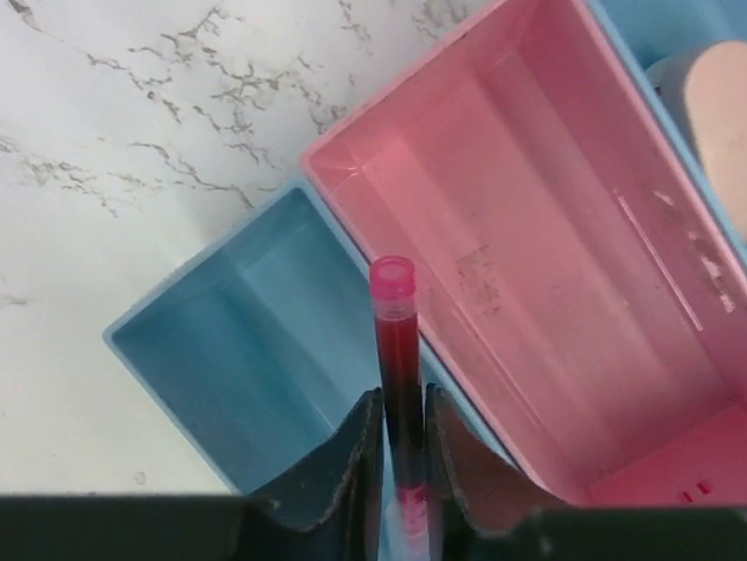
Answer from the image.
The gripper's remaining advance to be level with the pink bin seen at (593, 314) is 5.5 centimetres.
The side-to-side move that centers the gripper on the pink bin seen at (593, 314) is 7.2 centimetres to the right.
